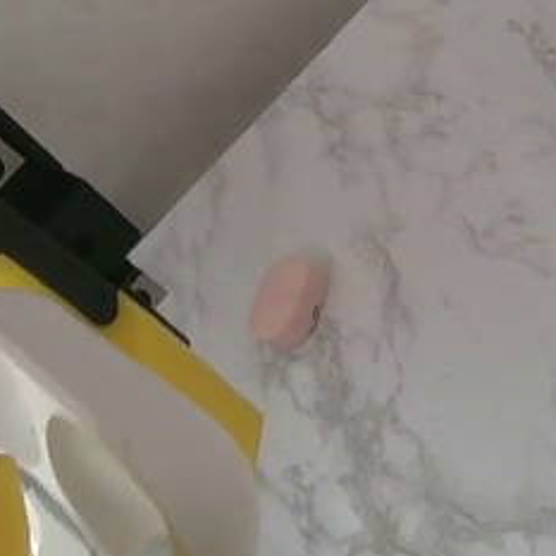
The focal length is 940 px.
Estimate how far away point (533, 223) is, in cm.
53.7
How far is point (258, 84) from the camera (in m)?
0.82
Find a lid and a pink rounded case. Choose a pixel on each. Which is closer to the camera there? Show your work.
Lid: pixel (127, 483), depth ≈ 9.7 cm
Pink rounded case: pixel (289, 294), depth ≈ 59.2 cm
Compare the depths: 9.7 < 59.2
Answer: lid
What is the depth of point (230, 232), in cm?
70.1
